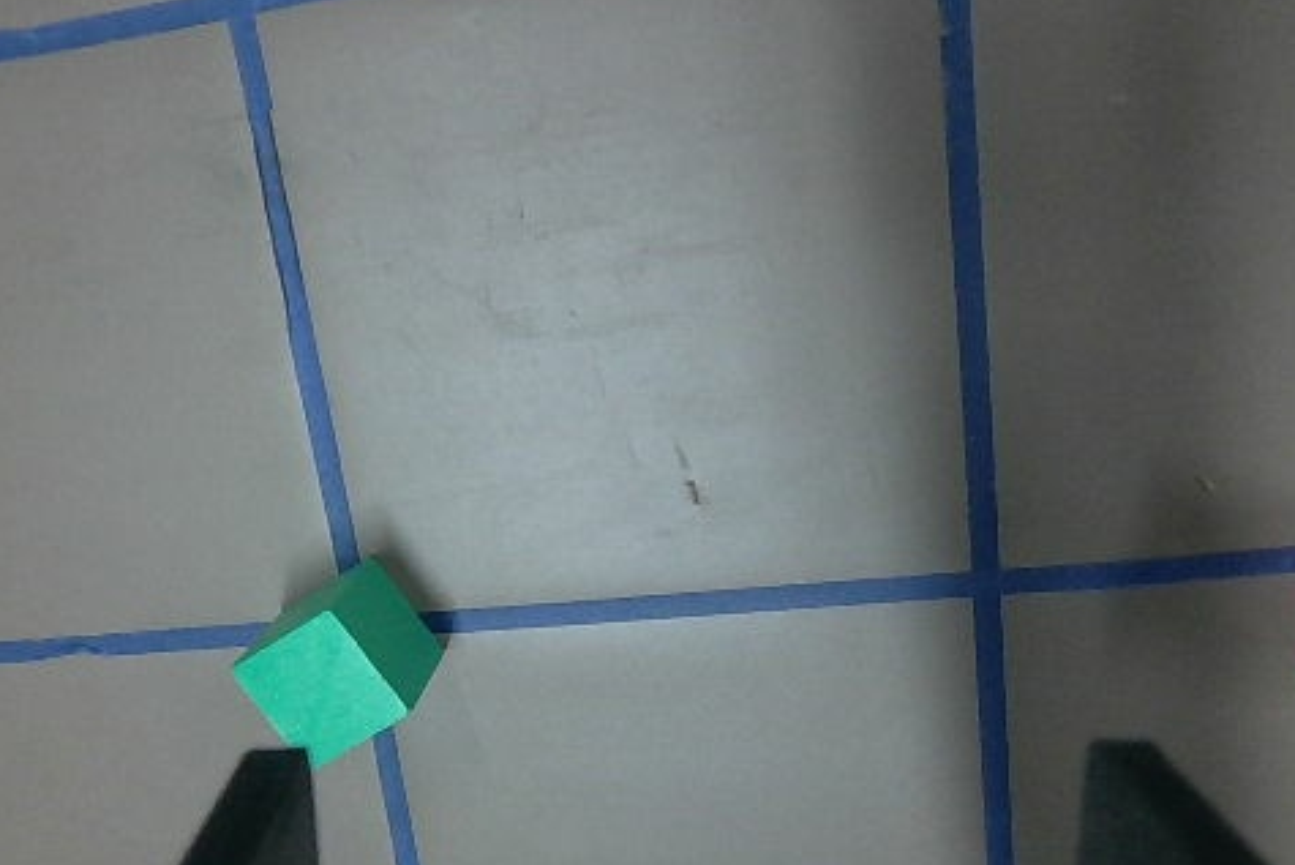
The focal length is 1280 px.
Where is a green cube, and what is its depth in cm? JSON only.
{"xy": [344, 664], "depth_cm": 45.0}
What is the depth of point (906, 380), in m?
0.445
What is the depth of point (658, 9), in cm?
42.0
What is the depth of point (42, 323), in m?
0.486
